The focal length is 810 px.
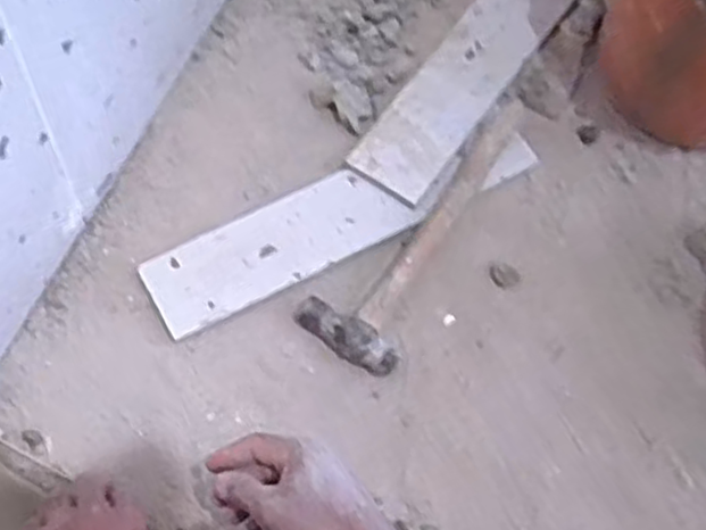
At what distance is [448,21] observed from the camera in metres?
0.86

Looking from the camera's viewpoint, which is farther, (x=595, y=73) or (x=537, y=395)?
(x=595, y=73)

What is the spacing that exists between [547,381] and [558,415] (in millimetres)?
30

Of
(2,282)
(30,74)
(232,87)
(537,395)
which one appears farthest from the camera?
(232,87)

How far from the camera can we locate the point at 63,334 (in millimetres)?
681

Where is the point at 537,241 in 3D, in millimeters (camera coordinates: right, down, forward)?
(161, -19, 772)

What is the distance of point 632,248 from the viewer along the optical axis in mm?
797

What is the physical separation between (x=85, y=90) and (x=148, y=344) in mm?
222

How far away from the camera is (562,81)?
85.0cm

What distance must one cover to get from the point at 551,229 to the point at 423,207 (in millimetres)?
118

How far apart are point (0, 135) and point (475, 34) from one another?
1.677 ft

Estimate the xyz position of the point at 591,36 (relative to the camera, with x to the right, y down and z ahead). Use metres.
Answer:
(0.227, -0.221, 0.866)

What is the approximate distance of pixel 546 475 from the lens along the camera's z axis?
69.8cm

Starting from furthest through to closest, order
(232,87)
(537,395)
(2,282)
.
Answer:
(232,87), (537,395), (2,282)

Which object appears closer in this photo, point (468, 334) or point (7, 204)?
point (7, 204)

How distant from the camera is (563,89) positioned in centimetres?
84.5

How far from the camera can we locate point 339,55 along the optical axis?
2.722ft

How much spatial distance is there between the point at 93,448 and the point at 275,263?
228 millimetres

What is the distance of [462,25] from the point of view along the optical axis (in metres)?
0.86

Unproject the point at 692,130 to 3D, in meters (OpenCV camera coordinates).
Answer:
(0.314, -0.124, 0.844)

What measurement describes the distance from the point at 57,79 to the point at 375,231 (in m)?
0.32

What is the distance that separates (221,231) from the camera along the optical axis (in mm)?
731

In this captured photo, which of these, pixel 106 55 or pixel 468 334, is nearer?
pixel 106 55
